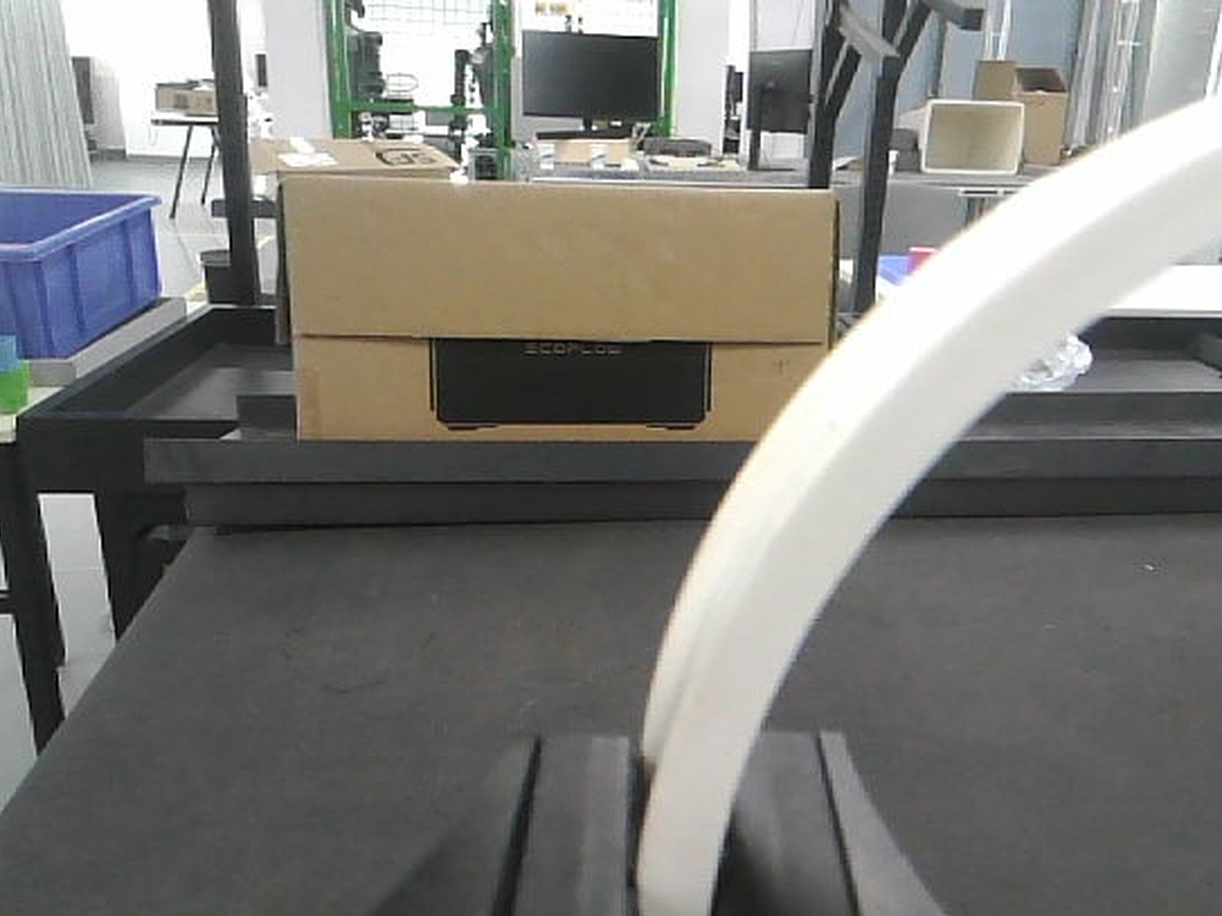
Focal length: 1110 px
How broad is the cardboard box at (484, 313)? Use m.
0.214 m.
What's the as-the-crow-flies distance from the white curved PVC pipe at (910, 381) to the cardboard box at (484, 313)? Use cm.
88.1 cm.
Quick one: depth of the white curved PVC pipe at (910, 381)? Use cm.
8.0 cm.
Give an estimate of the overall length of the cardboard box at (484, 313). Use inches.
17.8 in.
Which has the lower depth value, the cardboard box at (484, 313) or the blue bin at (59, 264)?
The cardboard box.
